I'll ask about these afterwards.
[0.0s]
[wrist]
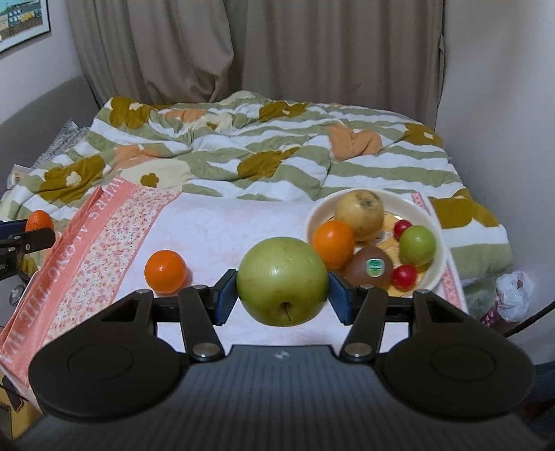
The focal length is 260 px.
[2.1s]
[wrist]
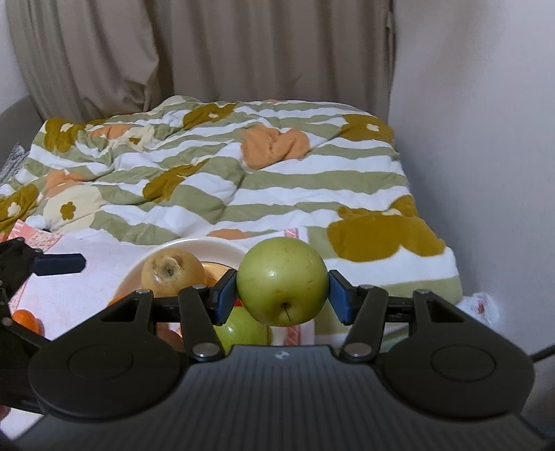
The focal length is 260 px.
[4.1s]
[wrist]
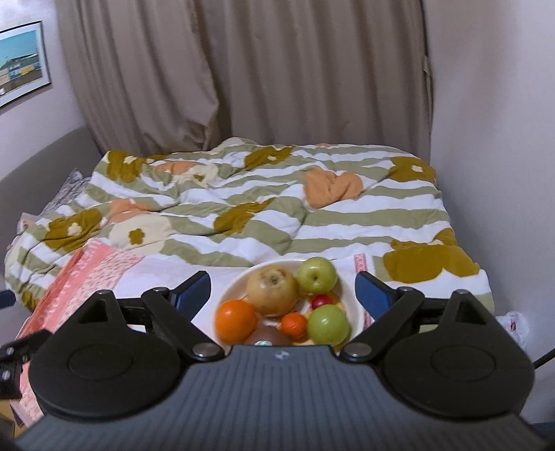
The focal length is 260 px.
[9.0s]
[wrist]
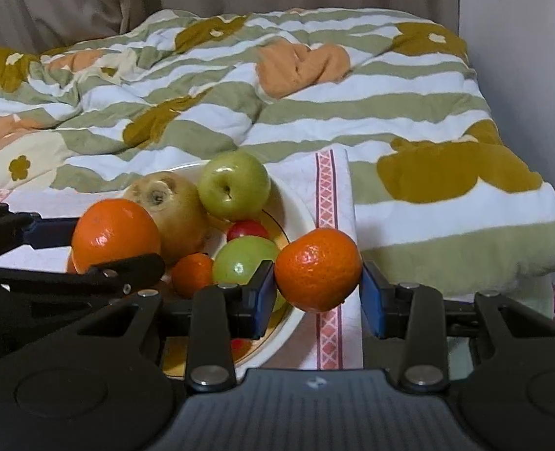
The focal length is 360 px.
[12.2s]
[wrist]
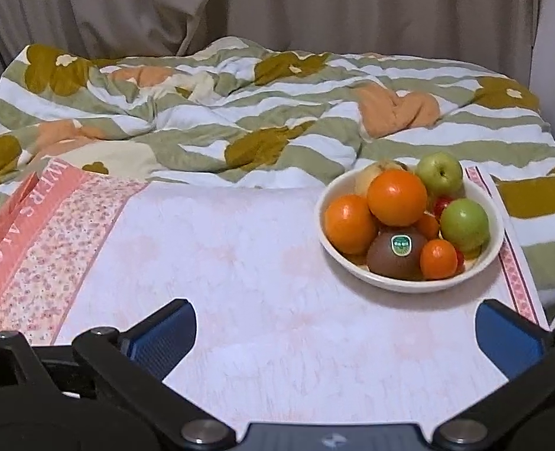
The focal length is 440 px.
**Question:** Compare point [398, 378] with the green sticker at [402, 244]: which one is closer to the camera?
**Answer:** point [398, 378]

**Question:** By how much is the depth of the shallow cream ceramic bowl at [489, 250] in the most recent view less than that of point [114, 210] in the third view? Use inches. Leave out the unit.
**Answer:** 22.0

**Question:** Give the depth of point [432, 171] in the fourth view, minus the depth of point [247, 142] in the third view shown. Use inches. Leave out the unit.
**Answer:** -36.8

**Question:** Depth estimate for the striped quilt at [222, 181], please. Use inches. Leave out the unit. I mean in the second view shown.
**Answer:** 27.0

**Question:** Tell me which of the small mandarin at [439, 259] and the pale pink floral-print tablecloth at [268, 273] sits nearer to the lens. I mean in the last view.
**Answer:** small mandarin

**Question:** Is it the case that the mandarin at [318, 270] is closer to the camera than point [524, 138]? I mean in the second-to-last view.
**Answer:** Yep

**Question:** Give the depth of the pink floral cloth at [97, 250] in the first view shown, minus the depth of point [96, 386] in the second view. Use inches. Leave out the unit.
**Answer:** 12.8

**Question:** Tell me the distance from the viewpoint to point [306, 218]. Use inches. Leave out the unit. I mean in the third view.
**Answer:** 33.1

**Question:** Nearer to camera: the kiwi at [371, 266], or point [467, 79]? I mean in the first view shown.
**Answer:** kiwi at [371, 266]

